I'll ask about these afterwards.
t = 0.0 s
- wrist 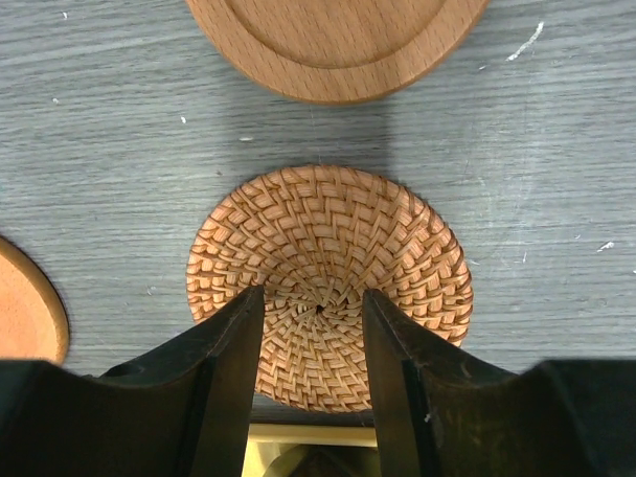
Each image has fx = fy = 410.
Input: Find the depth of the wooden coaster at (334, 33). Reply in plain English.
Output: In camera coordinates, the wooden coaster at (334, 33) has a depth of 0.116 m.
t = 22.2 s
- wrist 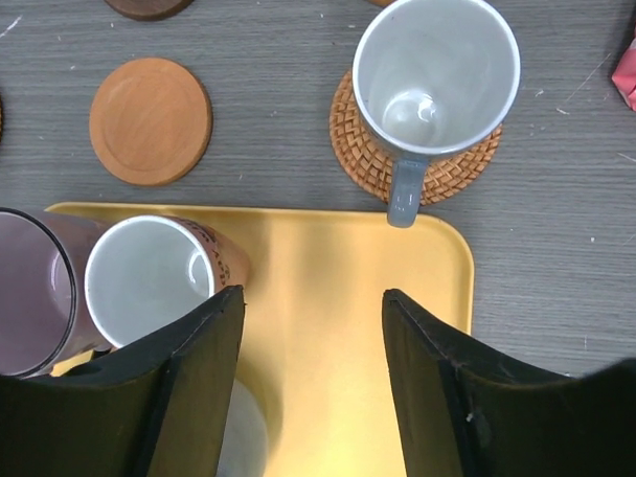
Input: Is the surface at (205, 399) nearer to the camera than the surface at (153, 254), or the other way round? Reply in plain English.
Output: Of the two, the surface at (153, 254) and the surface at (205, 399), the one nearest the camera is the surface at (205, 399).
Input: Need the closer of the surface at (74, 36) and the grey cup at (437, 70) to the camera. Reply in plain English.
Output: Looking at the surface at (74, 36) and the grey cup at (437, 70), what sits nearer the lens is the grey cup at (437, 70).
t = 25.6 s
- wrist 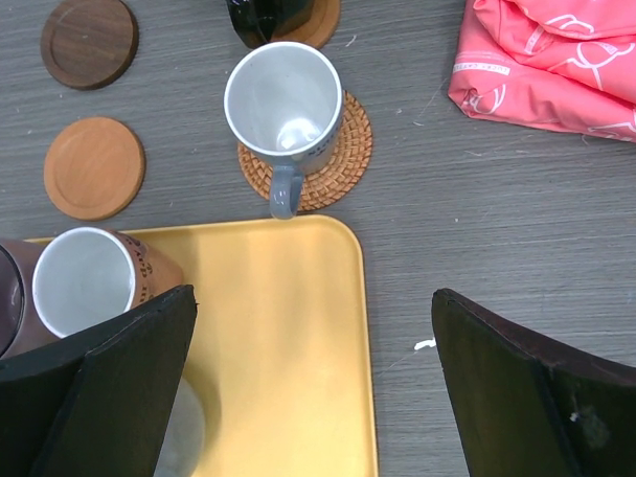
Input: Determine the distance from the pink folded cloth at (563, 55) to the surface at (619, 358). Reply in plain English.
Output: The pink folded cloth at (563, 55) and the surface at (619, 358) are 0.211 m apart.
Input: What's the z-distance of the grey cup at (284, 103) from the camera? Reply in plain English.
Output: The range from the camera to the grey cup at (284, 103) is 0.298 m.
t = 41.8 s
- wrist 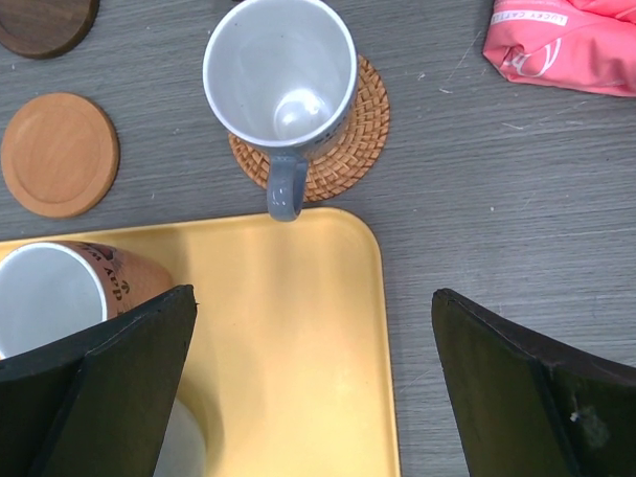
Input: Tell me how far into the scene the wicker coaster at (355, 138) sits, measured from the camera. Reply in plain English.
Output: The camera is separated from the wicker coaster at (355, 138) by 0.265 m.
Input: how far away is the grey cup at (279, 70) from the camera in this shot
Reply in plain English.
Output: The grey cup at (279, 70) lies at roughly 0.238 m from the camera.
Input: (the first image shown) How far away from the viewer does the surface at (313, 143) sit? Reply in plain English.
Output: From where the picture was taken, the surface at (313, 143) is about 0.135 m away.
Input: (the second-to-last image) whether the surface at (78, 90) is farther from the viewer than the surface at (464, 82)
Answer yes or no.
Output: Yes.
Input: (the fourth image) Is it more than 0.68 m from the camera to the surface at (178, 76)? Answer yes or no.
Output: No.
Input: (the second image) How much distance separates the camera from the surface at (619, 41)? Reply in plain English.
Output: The surface at (619, 41) is at a depth of 0.248 m.
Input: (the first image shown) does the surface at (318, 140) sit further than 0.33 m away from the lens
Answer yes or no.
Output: No.
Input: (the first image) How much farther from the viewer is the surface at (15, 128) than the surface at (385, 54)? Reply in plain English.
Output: Relative to the surface at (385, 54), the surface at (15, 128) is further back by 0.028 m.
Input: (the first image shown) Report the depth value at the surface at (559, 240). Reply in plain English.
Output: From where the picture was taken, the surface at (559, 240) is about 0.138 m away.
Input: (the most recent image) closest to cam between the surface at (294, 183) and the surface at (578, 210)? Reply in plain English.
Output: Of the two, the surface at (294, 183) and the surface at (578, 210), the one nearest the camera is the surface at (294, 183).
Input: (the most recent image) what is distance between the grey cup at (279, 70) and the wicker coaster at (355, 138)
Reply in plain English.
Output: The segment joining the grey cup at (279, 70) and the wicker coaster at (355, 138) has a length of 0.062 m.
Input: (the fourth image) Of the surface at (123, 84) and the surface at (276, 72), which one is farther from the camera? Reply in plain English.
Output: From the camera's viewpoint, the farther of the surface at (276, 72) and the surface at (123, 84) is the surface at (123, 84).
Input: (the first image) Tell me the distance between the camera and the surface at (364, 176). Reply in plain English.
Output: The depth of the surface at (364, 176) is 0.134 m.
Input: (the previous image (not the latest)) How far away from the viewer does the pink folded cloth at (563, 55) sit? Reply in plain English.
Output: The pink folded cloth at (563, 55) appears at a camera distance of 0.272 m.
